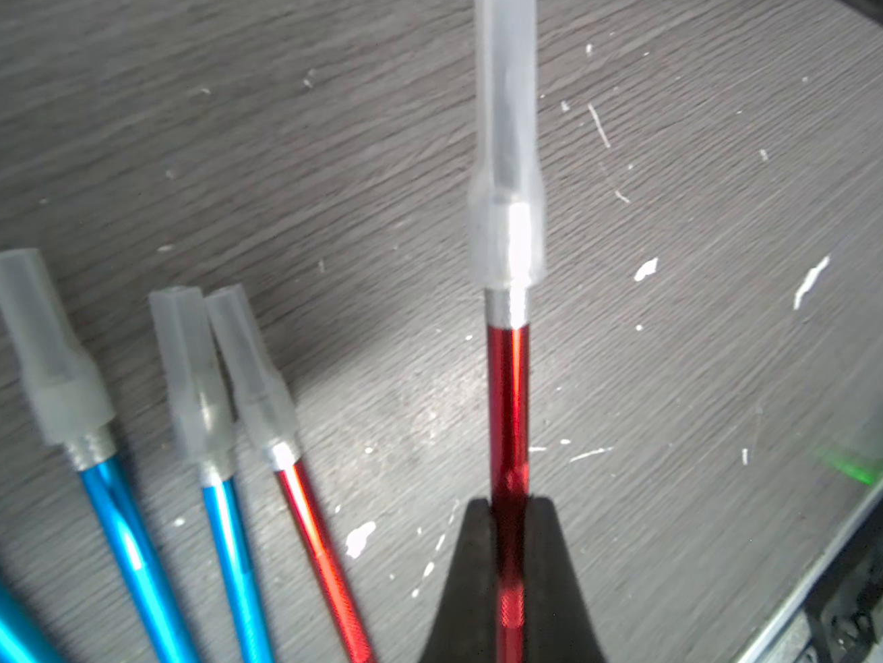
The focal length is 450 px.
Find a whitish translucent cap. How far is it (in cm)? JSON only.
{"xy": [261, 396], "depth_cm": 12.1}
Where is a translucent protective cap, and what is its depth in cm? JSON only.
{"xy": [64, 384], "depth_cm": 9.9}
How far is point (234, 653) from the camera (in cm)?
13.1
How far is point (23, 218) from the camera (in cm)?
10.0
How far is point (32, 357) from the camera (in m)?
0.097
